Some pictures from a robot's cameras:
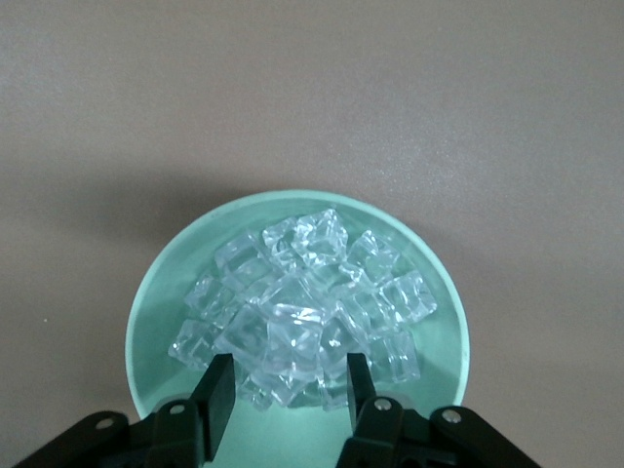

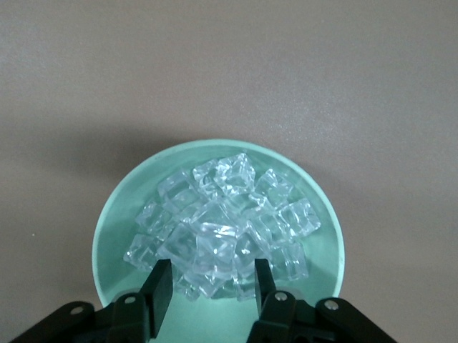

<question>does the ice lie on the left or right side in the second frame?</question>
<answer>Right.</answer>
